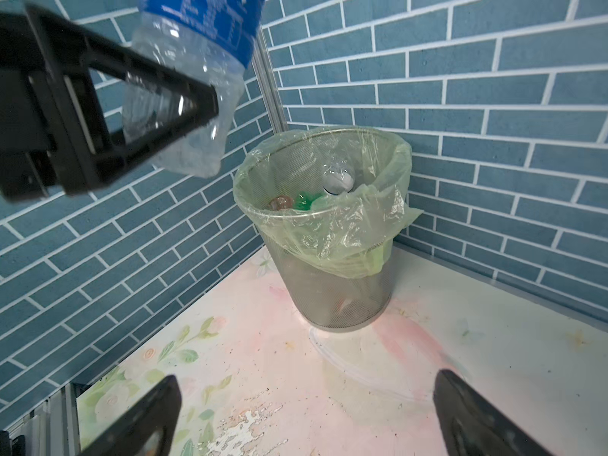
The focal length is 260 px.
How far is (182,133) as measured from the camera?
5.91 inches

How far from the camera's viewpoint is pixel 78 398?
0.535 metres

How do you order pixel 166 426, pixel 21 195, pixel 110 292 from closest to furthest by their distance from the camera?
pixel 166 426
pixel 21 195
pixel 110 292

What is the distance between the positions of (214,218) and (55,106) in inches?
24.23

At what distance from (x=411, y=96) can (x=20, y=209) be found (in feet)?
2.304

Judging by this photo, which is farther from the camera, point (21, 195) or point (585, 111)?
point (585, 111)

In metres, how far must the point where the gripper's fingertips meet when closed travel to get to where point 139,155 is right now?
0.129

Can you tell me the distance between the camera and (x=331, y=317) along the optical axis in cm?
47.4

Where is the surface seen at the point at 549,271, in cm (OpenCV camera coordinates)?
(42.0, 6.9, 43.5)

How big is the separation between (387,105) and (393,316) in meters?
0.377

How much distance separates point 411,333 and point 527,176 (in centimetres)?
29.8

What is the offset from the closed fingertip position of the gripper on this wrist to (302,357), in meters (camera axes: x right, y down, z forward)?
(-0.001, 0.176, 0.385)

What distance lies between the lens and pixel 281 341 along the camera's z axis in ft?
1.687

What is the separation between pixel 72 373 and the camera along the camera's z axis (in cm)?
56.6

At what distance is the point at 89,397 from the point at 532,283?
35.74 inches

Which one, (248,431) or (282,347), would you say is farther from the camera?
(282,347)

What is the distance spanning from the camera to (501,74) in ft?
1.150

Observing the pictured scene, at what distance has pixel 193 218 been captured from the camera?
2.177 ft

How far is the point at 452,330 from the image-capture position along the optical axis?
447mm

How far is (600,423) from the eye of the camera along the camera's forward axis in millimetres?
313

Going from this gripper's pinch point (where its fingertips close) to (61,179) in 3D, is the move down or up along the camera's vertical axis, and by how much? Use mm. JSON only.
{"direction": "up", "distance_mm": 74}

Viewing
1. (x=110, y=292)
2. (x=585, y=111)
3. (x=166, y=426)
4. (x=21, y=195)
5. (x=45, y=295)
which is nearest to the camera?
(x=166, y=426)

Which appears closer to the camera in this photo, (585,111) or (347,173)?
(585,111)

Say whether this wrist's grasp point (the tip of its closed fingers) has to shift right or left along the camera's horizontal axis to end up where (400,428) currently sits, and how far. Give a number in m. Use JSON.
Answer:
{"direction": "right", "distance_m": 0.140}

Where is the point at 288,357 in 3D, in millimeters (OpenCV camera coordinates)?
(-29, 234, 484)

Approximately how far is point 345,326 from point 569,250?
373 mm

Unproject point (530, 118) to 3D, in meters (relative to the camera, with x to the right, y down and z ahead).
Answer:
(0.306, -0.138, 0.352)
